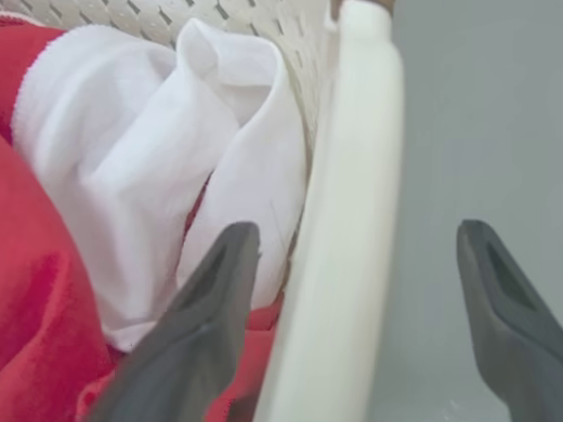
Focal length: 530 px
Question: distance the spot at pixel (16,352) and the spot at pixel (143,83)
(Unit: cm) Answer in JSON.
Answer: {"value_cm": 7.7}

Question: How far off is the spot at pixel (13,390) from whoever took this picture, in cm? Answer in JSON.
Answer: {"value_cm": 13.9}

Question: What distance is the spot at pixel (20,293) from the camera at, in cm? Answer in JSON.
Answer: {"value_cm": 14.4}

Question: Say the depth of the spot at pixel (143,83). (Unit: cm) Answer in JSON.
Answer: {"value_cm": 15.6}

Question: Between the spot at pixel (67,395) and the spot at pixel (13,390), what's the distance, in cm? Answer in JSON.
Answer: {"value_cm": 1.2}

Question: How far does the spot at pixel (11,235) lie from the point of view of this shot, in cm? Answer in JSON.
Answer: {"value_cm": 14.5}

Question: Where along the depth axis is the spot at pixel (44,334), counting from the camera, in cm? Answer in JSON.
Answer: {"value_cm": 13.8}

Question: Checking: how far is the spot at pixel (16,352) from my camera right now, in cm? Answer in JSON.
Answer: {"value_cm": 14.6}

